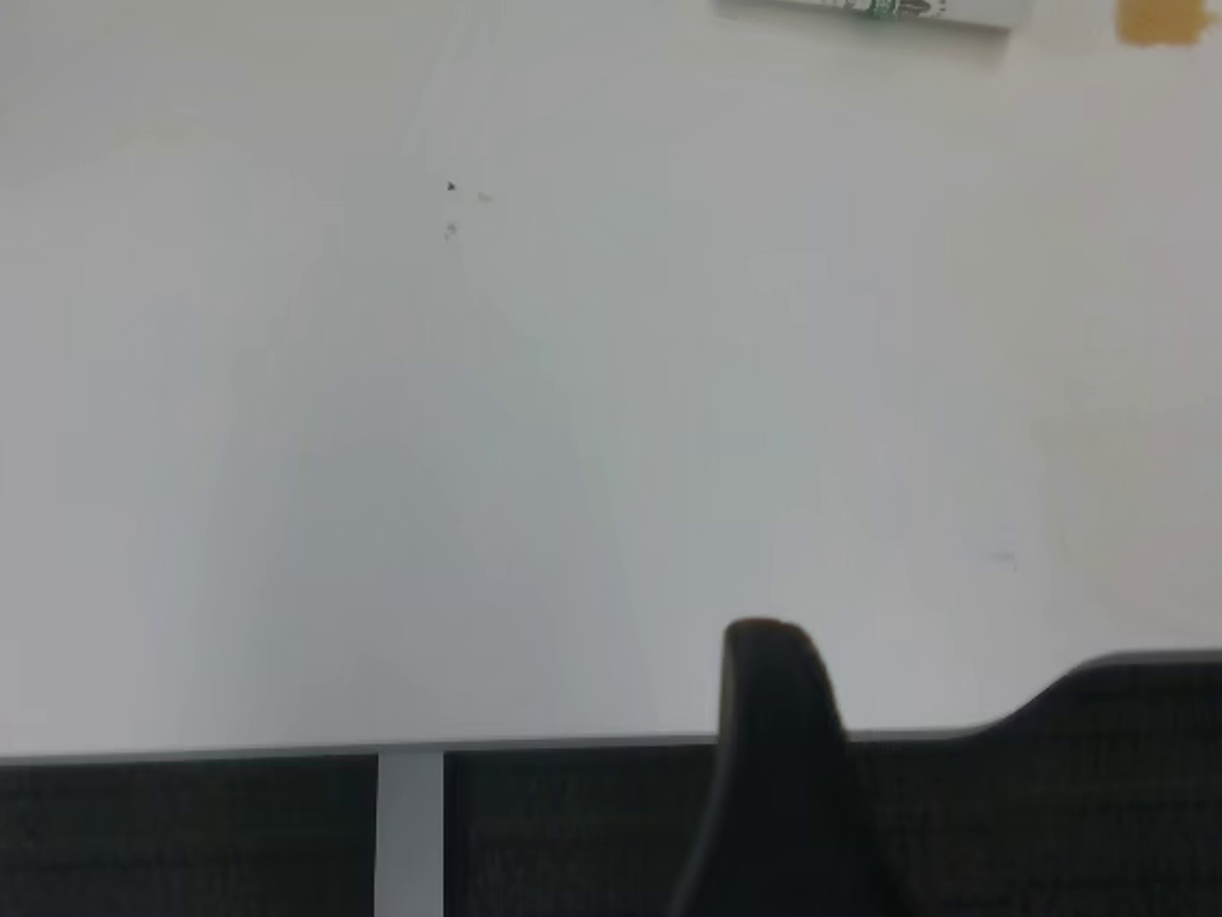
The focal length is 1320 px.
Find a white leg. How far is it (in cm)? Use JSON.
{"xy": [412, 777], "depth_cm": 139.1}
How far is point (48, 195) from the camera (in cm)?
56.8
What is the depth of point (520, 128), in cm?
57.6
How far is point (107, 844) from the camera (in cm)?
138.0
